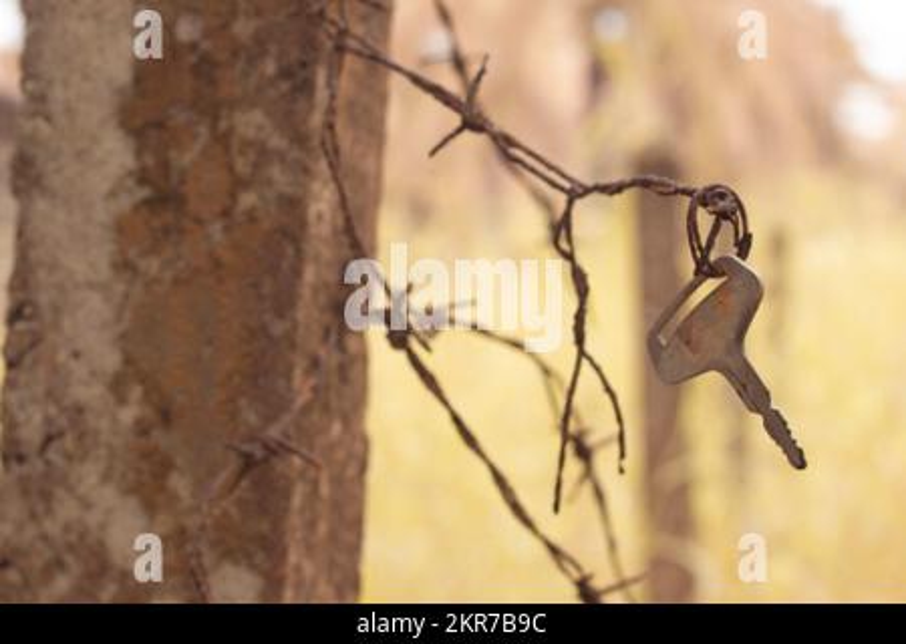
<question>Is point (357, 359) further back in the scene than the key blade seen at (762, 405)? True or false?</question>
<answer>true</answer>
<question>Which has the larger distance to the camera, the key ring seen at (719, 216) or point (228, 19)?</question>
<answer>point (228, 19)</answer>
<question>Tell me how far into the scene the metal key seen at (721, 345) sits, measured from the camera. Use mm.</question>
<answer>about 493 mm</answer>
